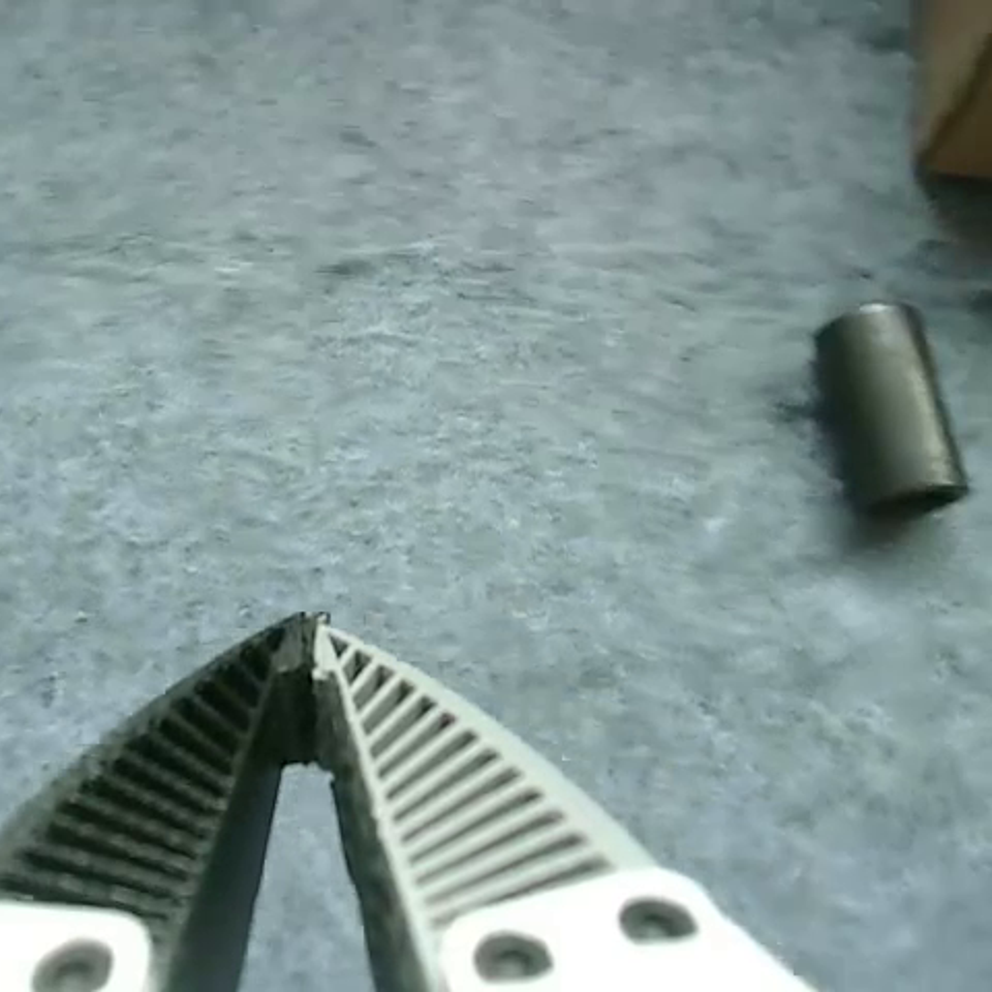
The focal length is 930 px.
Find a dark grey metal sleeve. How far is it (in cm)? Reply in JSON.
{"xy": [889, 422], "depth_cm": 15.8}
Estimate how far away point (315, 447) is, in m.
0.19
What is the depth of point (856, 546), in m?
0.17
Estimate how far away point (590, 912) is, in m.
0.08
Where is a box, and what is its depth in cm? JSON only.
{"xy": [972, 40], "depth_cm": 16.0}
